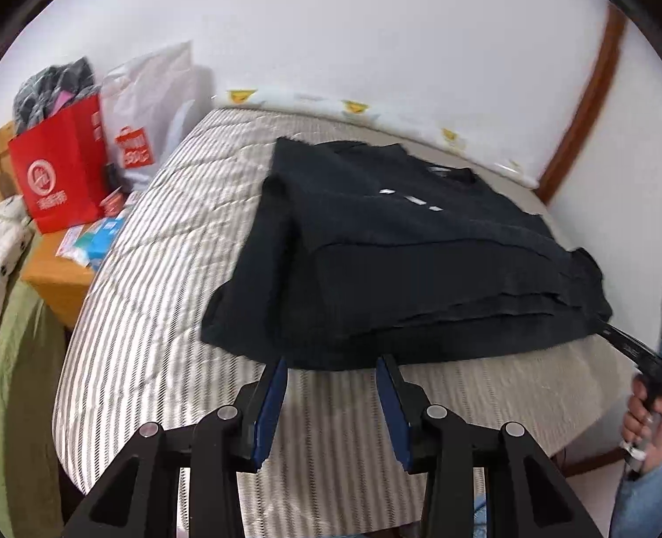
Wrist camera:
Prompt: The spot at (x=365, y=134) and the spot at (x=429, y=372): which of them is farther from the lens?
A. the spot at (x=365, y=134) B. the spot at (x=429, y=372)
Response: A.

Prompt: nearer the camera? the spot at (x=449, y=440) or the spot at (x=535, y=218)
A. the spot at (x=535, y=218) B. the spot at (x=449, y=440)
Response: B.

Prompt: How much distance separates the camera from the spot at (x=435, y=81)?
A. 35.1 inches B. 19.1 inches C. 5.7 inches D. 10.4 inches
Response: B.

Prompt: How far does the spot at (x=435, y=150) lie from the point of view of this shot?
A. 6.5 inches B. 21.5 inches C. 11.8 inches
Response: B.

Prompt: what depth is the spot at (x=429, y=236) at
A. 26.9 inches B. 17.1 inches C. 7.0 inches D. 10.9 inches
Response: C.

